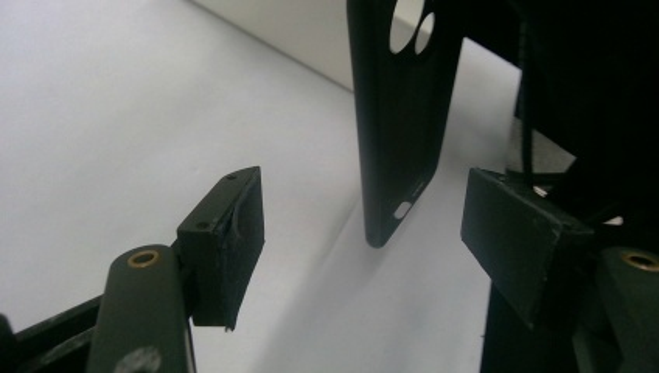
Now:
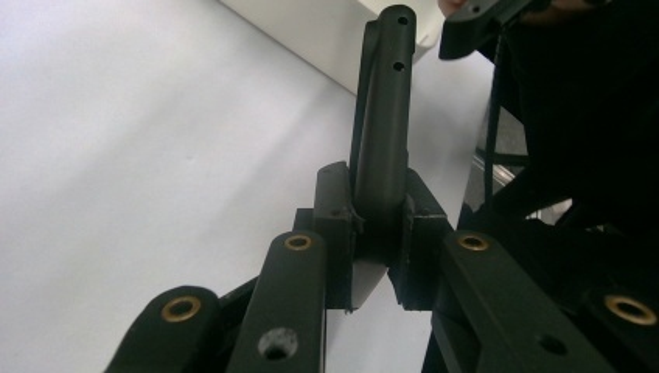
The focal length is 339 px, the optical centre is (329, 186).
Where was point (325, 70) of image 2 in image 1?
[335, 78]
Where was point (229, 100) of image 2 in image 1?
[236, 110]
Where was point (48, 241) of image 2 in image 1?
[37, 258]
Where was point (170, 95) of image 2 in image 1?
[174, 108]
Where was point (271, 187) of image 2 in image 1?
[282, 196]
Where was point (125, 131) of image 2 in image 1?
[126, 143]
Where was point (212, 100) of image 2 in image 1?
[218, 111]
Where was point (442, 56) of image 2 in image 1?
moved
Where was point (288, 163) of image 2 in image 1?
[300, 171]
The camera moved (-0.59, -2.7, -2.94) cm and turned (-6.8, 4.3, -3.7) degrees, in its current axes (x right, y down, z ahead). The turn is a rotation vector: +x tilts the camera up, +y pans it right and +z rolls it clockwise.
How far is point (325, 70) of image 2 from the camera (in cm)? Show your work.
In image 1: (335, 78)
Lens distortion: small
Corrected for the turn = (335, 78) rotated by (6.8, -4.3, 3.7) degrees = (318, 31)
Parallax in y = 31 - 70 = -39 px
Pixels from centre = 31 - 186 = -155 px
Depth = (focal length · move down - pixels from centre · move ahead) / parallax = (339 · (-2.7) - (-155) · (-2.94)) / (-39) = (-915.3 - 455.7) / (-39) = -1371 / (-39) = 35.2 cm
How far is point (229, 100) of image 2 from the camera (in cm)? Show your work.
In image 1: (236, 110)
Lens distortion: small
Corrected for the turn = (236, 110) rotated by (6.8, -4.3, 3.7) degrees = (211, 57)
Parallax in y = 57 - 100 = -43 px
Pixels from centre = 57 - 186 = -129 px
Depth = (focal length · move down - pixels from centre · move ahead) / parallax = (339 · (-2.7) - (-129) · (-2.94)) / (-43) = (-915.3 - 379.26) / (-43) = -1294.56 / (-43) = 30.1 cm
